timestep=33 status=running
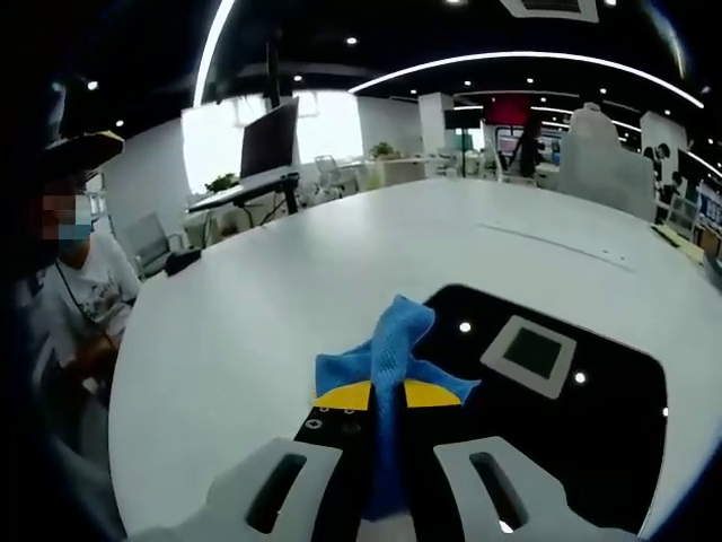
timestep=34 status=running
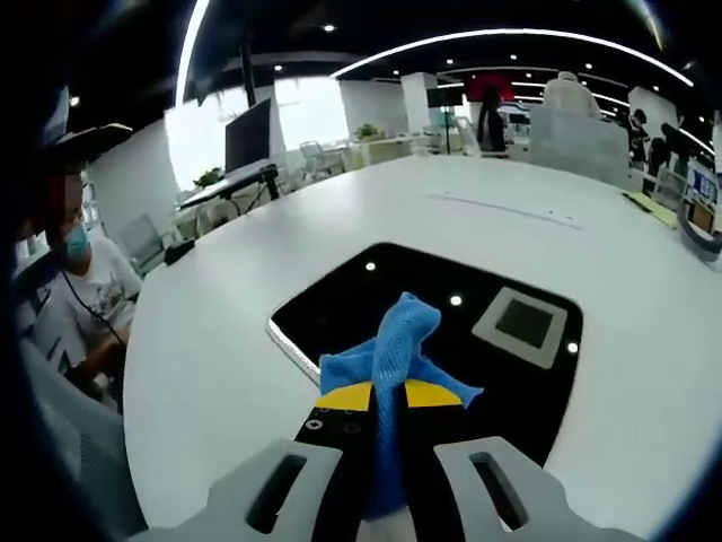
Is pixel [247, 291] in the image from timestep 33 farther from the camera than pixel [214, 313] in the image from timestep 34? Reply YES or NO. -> YES
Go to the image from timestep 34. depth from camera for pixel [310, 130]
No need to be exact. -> 435cm
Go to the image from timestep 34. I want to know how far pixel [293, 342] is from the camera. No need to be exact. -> 17cm
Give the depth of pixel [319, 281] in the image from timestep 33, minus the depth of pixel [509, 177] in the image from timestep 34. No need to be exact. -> -25cm
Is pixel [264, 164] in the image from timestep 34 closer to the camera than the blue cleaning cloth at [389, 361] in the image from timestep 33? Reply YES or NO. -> NO
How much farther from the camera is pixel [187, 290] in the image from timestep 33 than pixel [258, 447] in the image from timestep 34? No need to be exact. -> 18cm
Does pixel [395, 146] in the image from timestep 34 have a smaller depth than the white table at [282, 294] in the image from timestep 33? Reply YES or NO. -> NO
